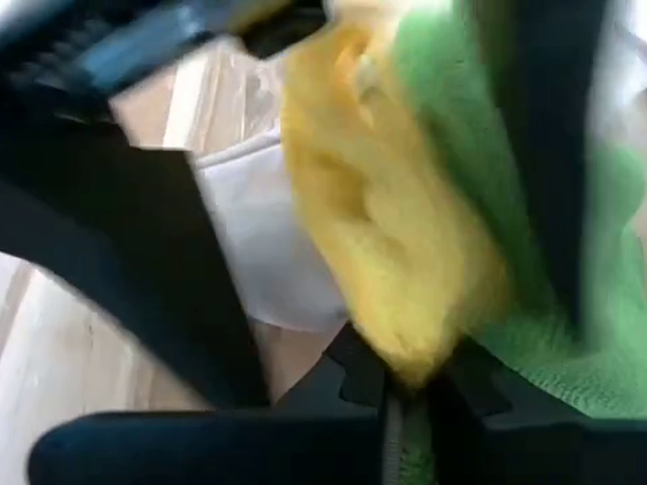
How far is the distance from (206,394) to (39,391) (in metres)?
0.122

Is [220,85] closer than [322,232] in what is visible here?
No

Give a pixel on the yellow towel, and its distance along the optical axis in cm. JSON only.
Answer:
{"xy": [383, 256], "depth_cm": 8.4}

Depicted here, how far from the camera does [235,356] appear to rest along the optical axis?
8.7cm

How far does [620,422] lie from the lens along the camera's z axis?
0.111ft

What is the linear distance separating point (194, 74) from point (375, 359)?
27.0cm

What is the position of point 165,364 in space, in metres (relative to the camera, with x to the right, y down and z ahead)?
(-0.028, 0.022, 0.081)

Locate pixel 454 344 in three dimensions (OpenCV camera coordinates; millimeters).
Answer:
(24, 19, 79)

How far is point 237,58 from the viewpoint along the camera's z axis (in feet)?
0.996

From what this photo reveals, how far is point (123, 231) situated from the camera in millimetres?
80

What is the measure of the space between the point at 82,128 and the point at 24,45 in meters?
0.016

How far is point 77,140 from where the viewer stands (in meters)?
0.083

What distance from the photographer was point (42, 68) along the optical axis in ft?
0.273

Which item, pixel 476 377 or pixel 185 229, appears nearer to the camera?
pixel 476 377

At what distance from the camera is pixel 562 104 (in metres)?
0.053

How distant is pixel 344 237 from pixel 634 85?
0.329 metres

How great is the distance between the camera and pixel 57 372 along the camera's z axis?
171 mm

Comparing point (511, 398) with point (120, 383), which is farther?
point (120, 383)
